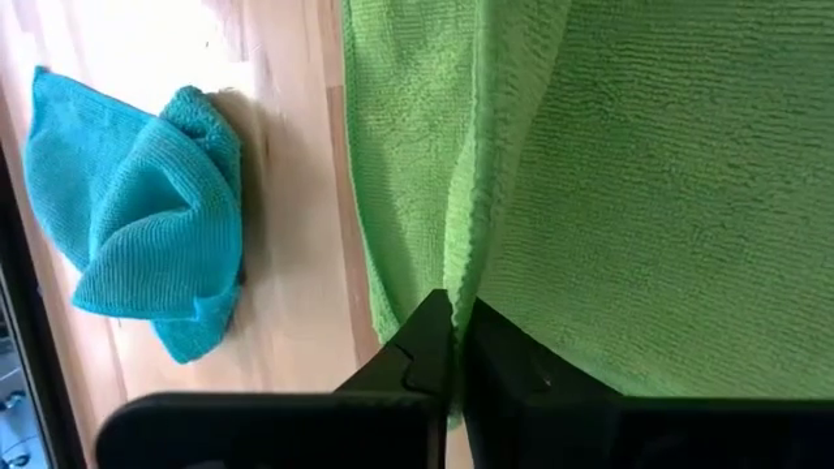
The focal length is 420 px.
hand-frame displacement to the looped-pile teal microfiber towel at (134, 171): left: 0.16 m, up: 0.01 m, forward: 0.12 m
